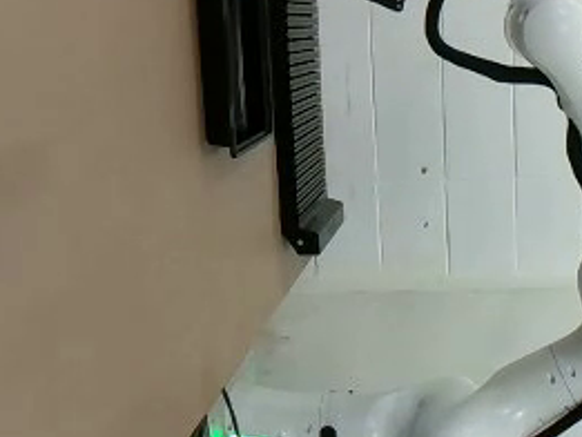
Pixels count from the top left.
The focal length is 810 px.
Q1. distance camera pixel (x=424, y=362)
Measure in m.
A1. 2.229 meters.

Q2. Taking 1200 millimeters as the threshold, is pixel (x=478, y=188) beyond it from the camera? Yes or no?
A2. Yes.

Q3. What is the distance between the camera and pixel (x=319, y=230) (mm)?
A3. 1037 millimeters.

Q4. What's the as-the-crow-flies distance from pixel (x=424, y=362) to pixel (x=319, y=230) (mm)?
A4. 1299 millimeters.

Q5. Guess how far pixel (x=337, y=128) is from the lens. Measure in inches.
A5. 85.0 inches.

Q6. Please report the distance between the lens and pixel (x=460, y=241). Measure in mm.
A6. 2162 millimeters.

